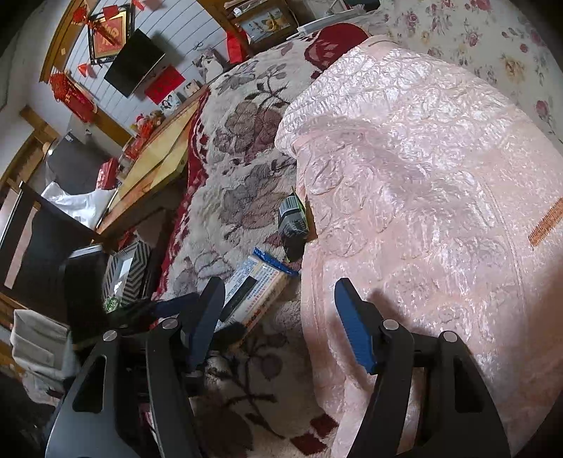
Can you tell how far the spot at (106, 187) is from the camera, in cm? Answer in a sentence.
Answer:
In camera coordinates, the spot at (106, 187) has a depth of 127.7 cm.
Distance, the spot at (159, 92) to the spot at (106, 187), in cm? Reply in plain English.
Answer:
Straight-line distance, the spot at (159, 92) to the spot at (106, 187): 114.1 cm.
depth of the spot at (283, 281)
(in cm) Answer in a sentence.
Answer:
The spot at (283, 281) lies at roughly 22.1 cm from the camera.
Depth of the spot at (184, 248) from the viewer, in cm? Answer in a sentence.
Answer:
Along the camera's viewing axis, the spot at (184, 248) is 36.1 cm out.
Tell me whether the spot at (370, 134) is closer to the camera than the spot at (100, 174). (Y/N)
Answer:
Y
